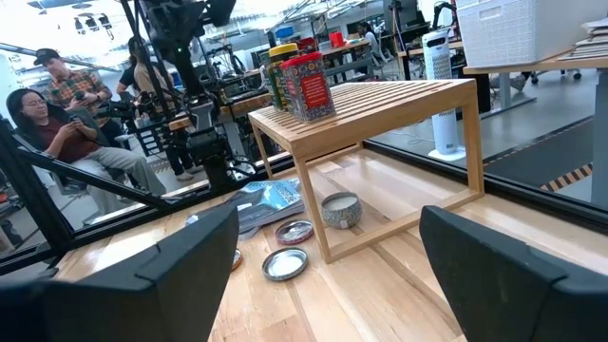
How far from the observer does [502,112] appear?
3.201 m

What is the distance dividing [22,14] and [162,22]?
4.811 metres

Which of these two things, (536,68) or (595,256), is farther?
(536,68)

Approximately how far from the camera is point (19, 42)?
12.478 feet

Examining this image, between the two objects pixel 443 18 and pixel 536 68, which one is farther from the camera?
pixel 443 18

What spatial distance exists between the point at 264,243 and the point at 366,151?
37.4 centimetres

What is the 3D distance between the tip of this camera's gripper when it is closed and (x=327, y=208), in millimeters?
369

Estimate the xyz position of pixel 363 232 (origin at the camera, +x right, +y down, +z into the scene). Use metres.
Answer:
(0.086, 0.088, 0.436)

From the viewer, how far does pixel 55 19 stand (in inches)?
153.03

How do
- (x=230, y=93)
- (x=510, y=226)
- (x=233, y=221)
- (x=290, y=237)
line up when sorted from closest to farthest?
(x=233, y=221), (x=510, y=226), (x=290, y=237), (x=230, y=93)

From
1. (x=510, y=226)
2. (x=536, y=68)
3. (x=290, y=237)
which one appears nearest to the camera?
(x=510, y=226)

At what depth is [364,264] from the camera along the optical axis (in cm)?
37.0

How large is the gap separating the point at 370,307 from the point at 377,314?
0.043ft

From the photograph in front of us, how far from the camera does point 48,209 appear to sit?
0.648 m

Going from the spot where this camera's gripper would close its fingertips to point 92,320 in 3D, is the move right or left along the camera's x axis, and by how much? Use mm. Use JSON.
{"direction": "left", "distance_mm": 38}

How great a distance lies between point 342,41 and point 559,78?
2764 millimetres

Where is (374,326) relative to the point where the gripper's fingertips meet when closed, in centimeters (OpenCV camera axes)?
(5.7, 12.8, 17.7)

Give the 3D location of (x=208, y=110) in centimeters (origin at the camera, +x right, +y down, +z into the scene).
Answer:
(-21.4, -13.5, 69.9)

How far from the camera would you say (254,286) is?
0.388 metres

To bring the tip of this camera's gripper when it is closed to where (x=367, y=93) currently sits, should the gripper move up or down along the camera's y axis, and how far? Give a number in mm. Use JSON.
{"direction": "up", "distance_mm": 141}

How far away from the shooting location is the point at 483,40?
109.8 centimetres

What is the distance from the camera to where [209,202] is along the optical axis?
71.9 centimetres

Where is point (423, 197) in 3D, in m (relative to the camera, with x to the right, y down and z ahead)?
(0.188, 0.042, 0.479)

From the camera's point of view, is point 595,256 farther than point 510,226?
No

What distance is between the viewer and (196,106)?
0.691m

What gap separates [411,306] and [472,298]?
0.243 meters

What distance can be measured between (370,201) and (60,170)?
63.1 cm
